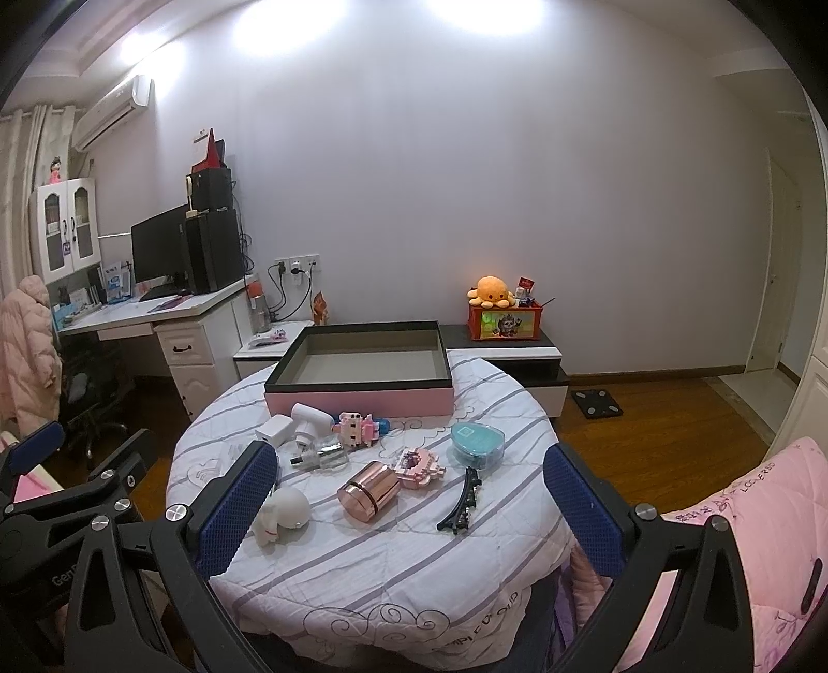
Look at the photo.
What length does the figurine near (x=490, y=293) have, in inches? 7.8 inches
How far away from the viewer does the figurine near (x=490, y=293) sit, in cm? 135.8 centimeters
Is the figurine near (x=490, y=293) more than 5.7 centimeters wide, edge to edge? Yes
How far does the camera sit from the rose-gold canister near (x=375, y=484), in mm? 307 millimeters
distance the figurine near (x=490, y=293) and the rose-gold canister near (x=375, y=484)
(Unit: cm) 119.3 centimeters
